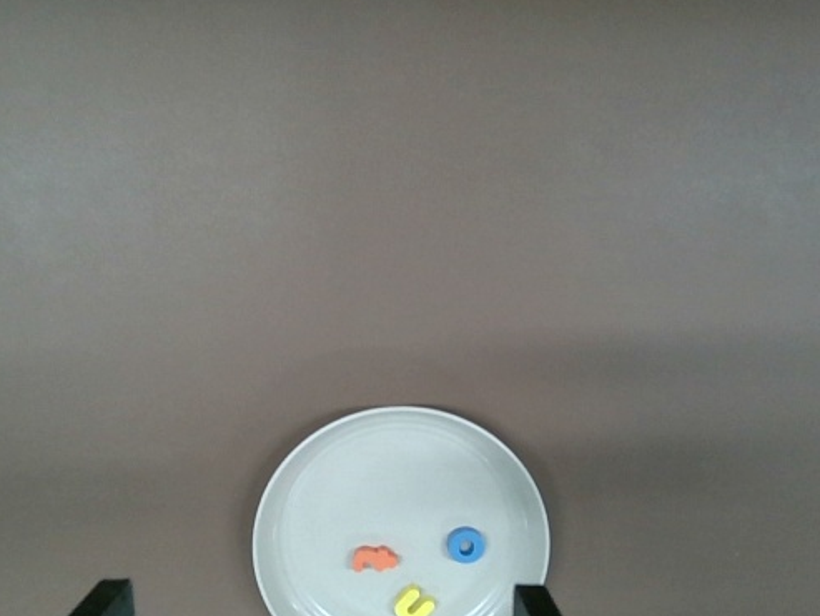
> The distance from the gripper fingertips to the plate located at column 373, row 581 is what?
That's about 0.305 m.
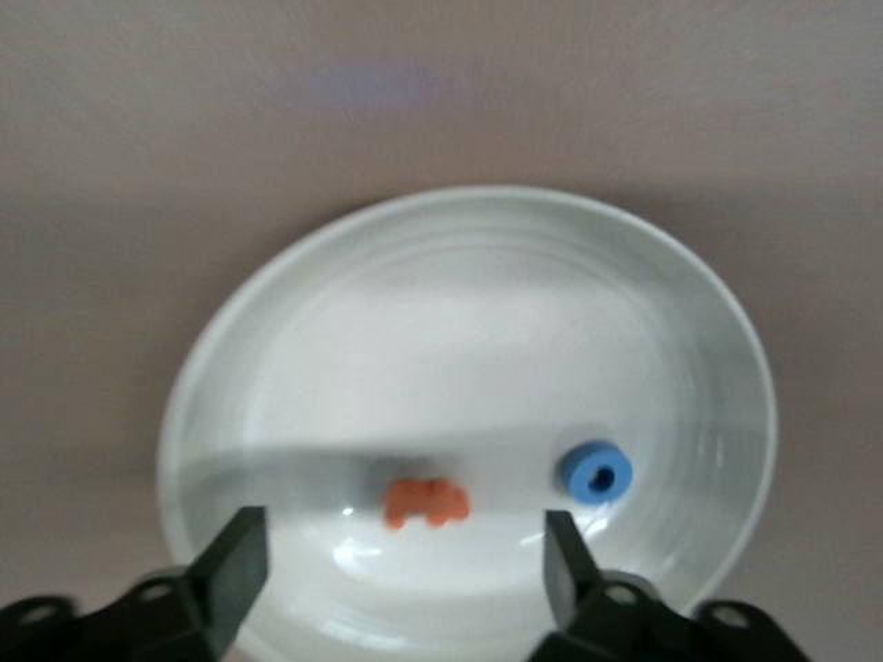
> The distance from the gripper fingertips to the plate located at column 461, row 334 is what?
That's about 0.063 m.
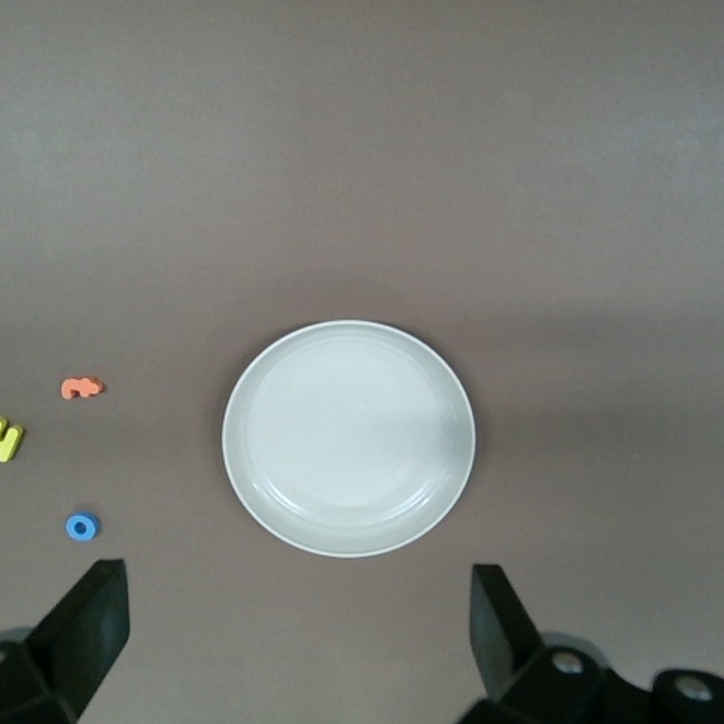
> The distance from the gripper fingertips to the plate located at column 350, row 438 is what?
That's about 0.315 m.
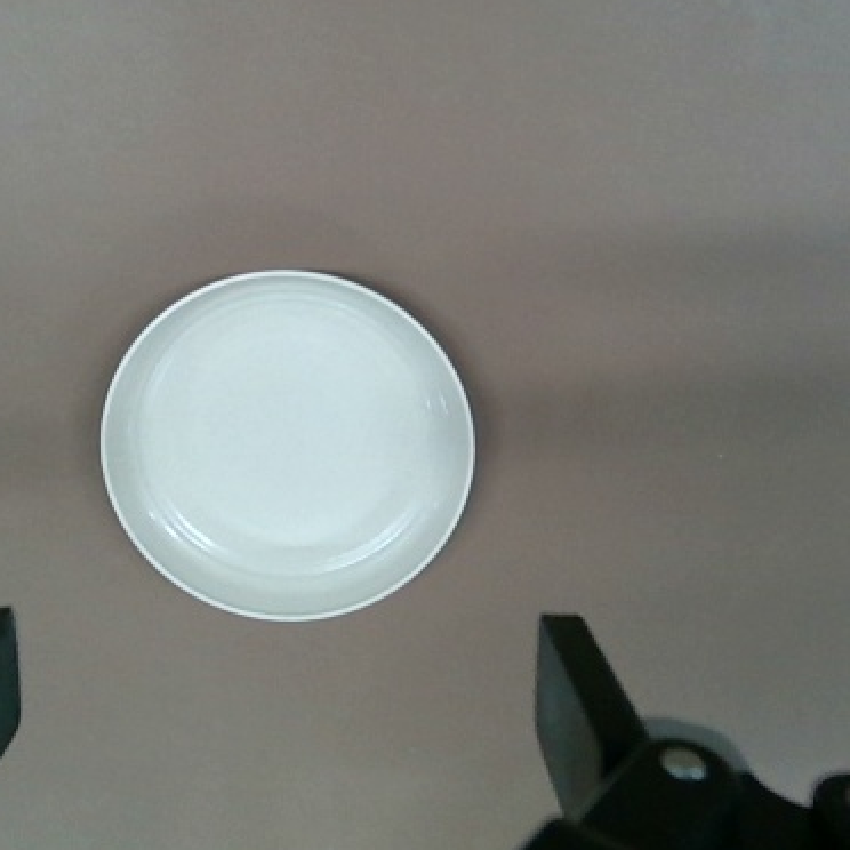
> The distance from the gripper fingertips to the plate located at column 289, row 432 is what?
That's about 0.326 m.
